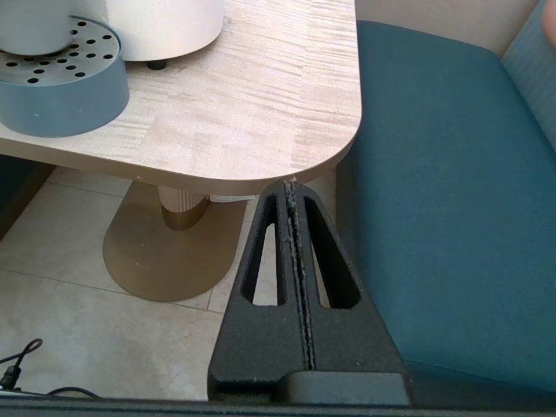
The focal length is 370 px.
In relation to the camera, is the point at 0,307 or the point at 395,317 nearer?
the point at 395,317

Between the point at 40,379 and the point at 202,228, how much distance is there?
0.581 meters

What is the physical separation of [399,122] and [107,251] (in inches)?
34.97

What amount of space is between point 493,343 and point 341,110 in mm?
470

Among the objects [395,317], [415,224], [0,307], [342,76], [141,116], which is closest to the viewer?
[141,116]

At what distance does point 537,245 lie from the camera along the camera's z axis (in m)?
0.766

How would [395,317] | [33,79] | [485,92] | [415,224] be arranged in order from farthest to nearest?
[485,92]
[415,224]
[395,317]
[33,79]

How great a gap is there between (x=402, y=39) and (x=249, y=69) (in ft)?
3.403

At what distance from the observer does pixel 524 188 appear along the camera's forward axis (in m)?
0.873

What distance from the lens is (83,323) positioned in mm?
930

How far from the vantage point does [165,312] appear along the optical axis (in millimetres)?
993

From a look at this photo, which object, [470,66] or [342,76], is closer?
[342,76]

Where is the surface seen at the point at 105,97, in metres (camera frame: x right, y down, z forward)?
(-0.150, -0.097, 0.313)

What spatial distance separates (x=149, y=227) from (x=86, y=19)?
34.31 inches

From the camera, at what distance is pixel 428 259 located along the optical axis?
0.695m

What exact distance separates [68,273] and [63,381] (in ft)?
0.956

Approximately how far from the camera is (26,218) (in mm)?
1092

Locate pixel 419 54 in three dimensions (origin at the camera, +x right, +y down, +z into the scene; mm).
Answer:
(446, -492, 1218)

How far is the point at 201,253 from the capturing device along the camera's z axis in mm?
1124

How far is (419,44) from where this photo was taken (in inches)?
49.67

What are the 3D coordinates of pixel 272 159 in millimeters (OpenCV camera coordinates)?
(-6, -44, 336)

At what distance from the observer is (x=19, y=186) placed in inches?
40.39

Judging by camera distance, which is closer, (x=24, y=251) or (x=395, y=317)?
(x=395, y=317)
